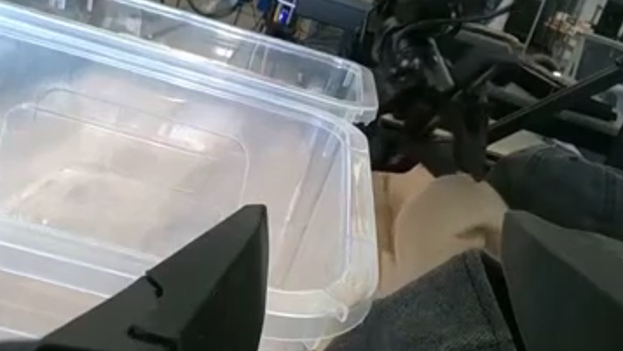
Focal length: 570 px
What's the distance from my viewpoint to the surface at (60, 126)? 36.1 cm
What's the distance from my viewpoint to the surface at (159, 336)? 6.2 cm
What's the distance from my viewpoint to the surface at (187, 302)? 7.0 cm
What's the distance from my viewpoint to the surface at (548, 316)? 8.8 cm
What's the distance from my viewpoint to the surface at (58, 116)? 35.4 cm
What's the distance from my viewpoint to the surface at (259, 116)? 35.2 cm
